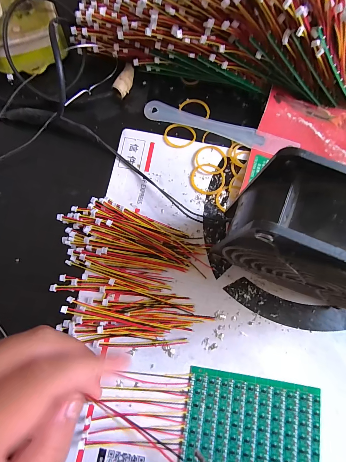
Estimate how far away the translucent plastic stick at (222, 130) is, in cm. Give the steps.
Edges: (146, 104), (298, 147)
True size ≈ 15.4 cm
Apparent size = √((298 - 146)² + (147 - 104)²) = 158 px
Focal length ≈ 250 px
Depth = focal length · true size / apparent size = 250 · 15.4 / 158 = 24.4 cm
